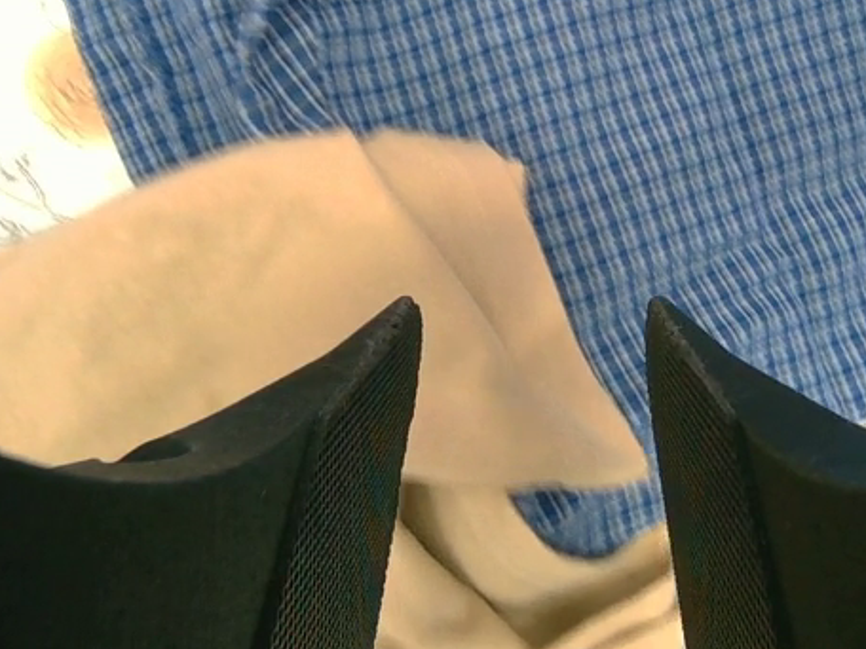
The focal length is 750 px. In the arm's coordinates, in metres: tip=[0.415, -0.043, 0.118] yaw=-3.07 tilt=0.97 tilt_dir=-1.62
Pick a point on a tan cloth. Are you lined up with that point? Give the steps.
Tan cloth: at (92, 338)
Going straight down, the gripper lands at: (495, 305)
Offset right in the picture ~ -0.116 m
Offset up in the picture ~ -0.011 m
Picture right, in the arm's axes = (cos(yaw), sin(yaw)) = (cos(-3.07), sin(-3.07)) = (-0.997, -0.072)
Picture up, in the arm's axes = (-sin(yaw), cos(yaw)) = (0.072, -0.997)
Move = offset right * picture right + offset up * picture up = -0.116 * (-0.997, -0.072) + (-0.011) * (0.072, -0.997) = (0.115, 0.019) m
New position = tip + move = (0.415, -0.043) + (0.115, 0.019) = (0.530, -0.024) m
Distance to move = sqrt(0.115**2 + 0.019**2) = 0.117 m
Lined up (within 0.02 m)? 0.117 >= 0.02, so no
